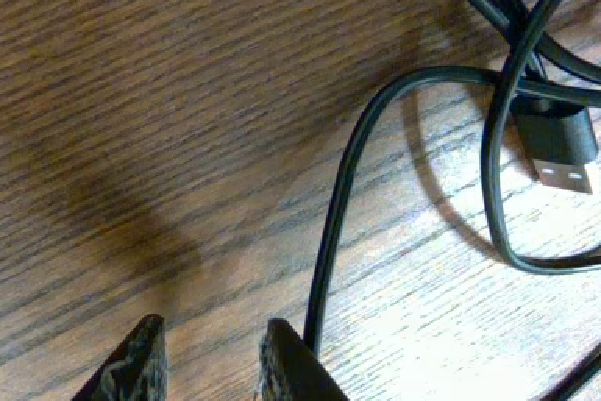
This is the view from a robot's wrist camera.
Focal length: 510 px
Q: Check the distance from my fingertips to the USB plug seen at (551,152).
A: approx. 90 mm
